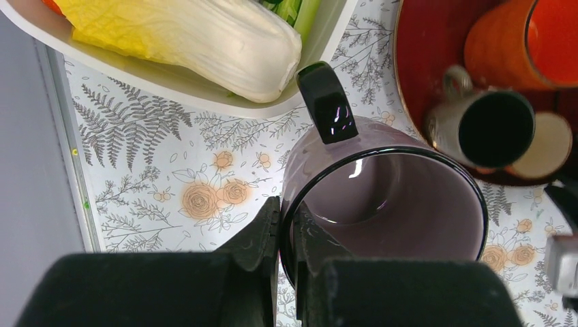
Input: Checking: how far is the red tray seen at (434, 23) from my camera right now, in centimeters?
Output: 30.1 cm
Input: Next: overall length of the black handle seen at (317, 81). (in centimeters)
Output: 3.5 cm
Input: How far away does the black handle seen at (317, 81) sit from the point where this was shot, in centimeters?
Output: 12.0 cm
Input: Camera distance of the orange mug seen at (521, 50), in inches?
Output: 9.3 in
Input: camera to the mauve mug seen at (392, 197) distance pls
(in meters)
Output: 0.185 m
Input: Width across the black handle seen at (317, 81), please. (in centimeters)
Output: 1.6 cm
